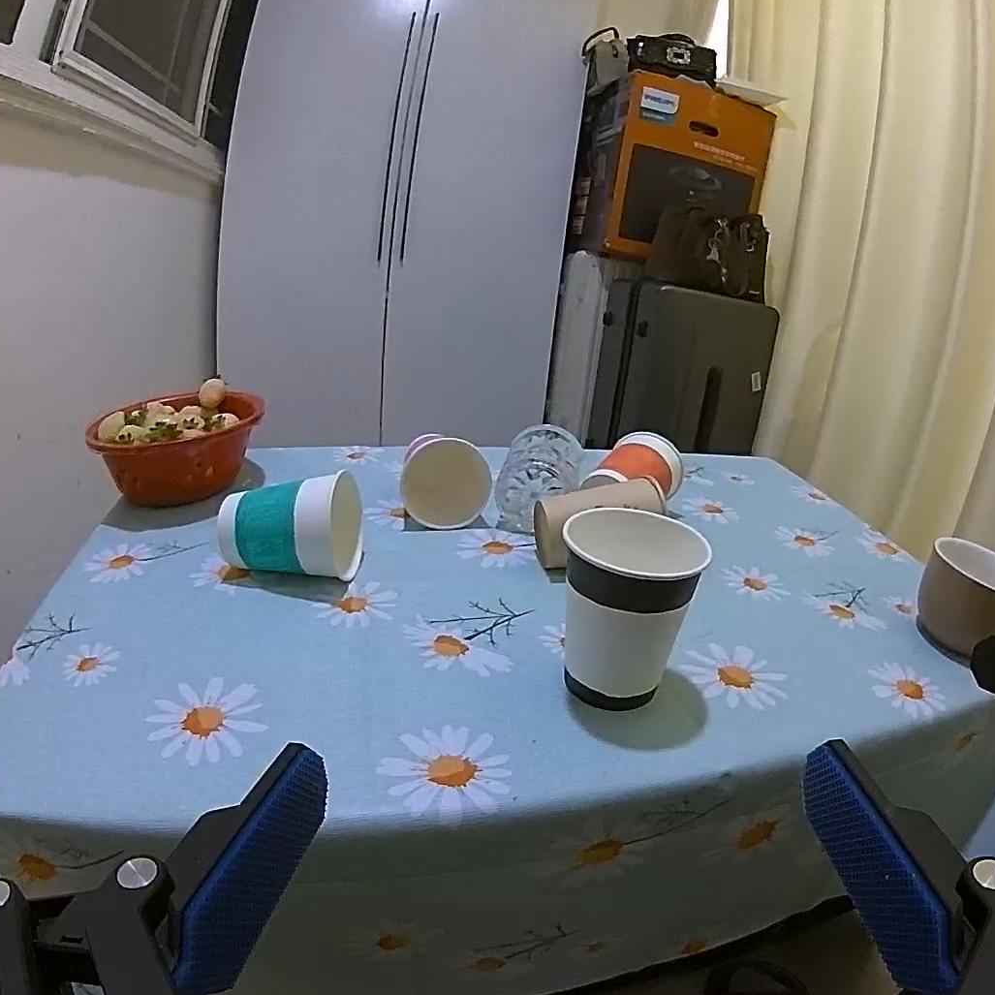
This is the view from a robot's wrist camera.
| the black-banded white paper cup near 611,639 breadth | 60 millimetres |
